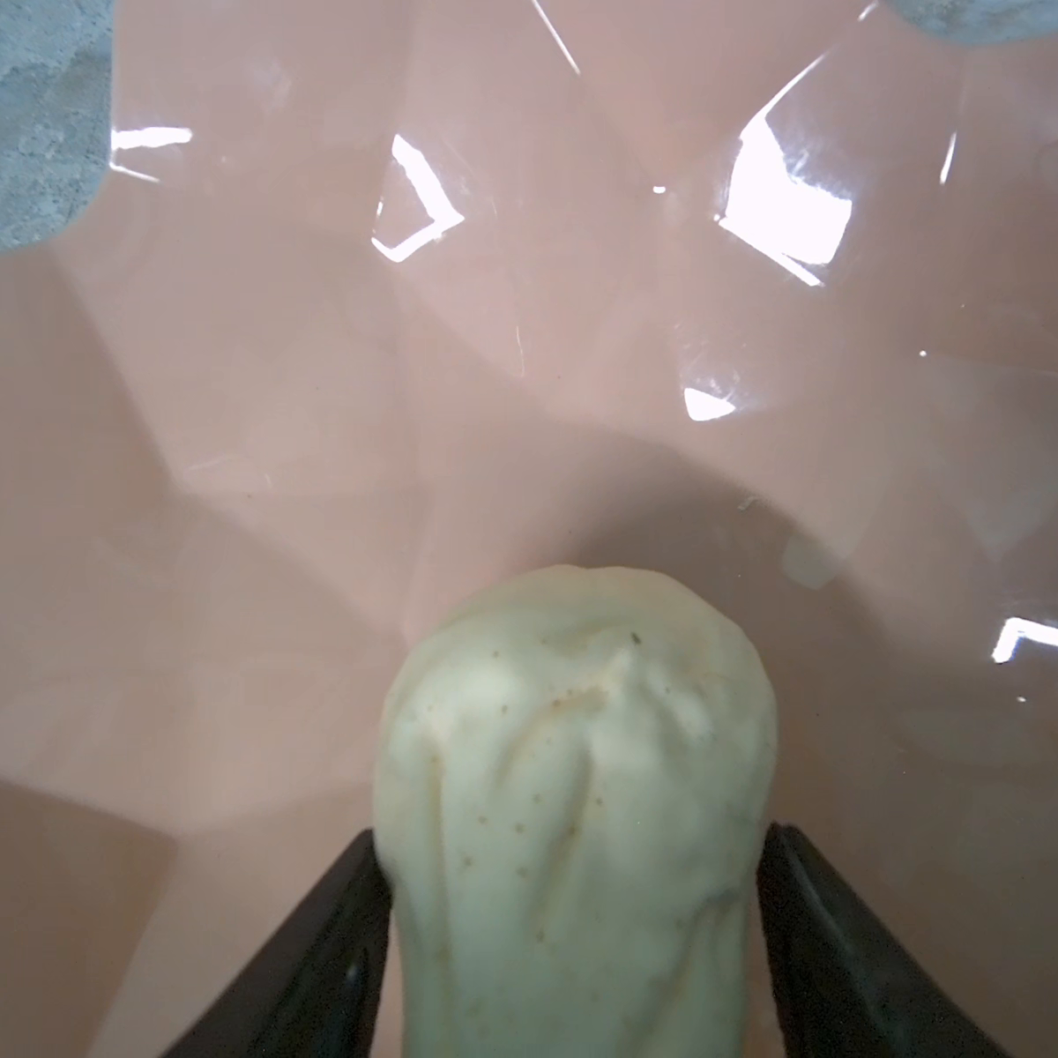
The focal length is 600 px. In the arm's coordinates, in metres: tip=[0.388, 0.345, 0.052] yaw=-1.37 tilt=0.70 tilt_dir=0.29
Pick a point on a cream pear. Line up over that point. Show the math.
Cream pear: pixel (575, 778)
Spot straight below the gripper: (568, 860)
Gap right in the picture ~ 0.002 m
Gap up in the picture ~ 0.017 m
Picture right, in the arm's axes = (cos(yaw), sin(yaw)) = (cos(-1.37), sin(-1.37)) = (0.199, -0.980)
Picture up, in the arm's axes = (-sin(yaw), cos(yaw)) = (0.980, 0.199)
Move = gap right * picture right + gap up * picture up = 0.002 * (0.199, -0.980) + 0.017 * (0.980, 0.199) = (0.017, 0.001) m
New position = tip + move = (0.388, 0.345) + (0.017, 0.001) = (0.405, 0.346) m
Distance to move = sqrt(0.017**2 + 0.001**2) = 0.017 m
Lined up before moving (within 0.02 m)? 0.017 < 0.02, so yes
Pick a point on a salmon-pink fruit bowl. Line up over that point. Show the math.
Salmon-pink fruit bowl: pixel (253, 459)
Spot straight below the gripper: (568, 860)
Gap right in the picture ~ -0.073 m
Gap up in the picture ~ 0.071 m
Picture right, in the arm's axes = (cos(yaw), sin(yaw)) = (cos(-1.37), sin(-1.37)) = (0.199, -0.980)
Picture up, in the arm's axes = (-sin(yaw), cos(yaw)) = (0.980, 0.199)
Move = gap right * picture right + gap up * picture up = -0.073 * (0.199, -0.980) + 0.071 * (0.980, 0.199) = (0.055, 0.086) m
New position = tip + move = (0.388, 0.345) + (0.055, 0.086) = (0.443, 0.431) m
Distance to move = sqrt(0.055**2 + 0.086**2) = 0.102 m
Lined up before moving (within 0.02 m)? 0.102 >= 0.02, so no
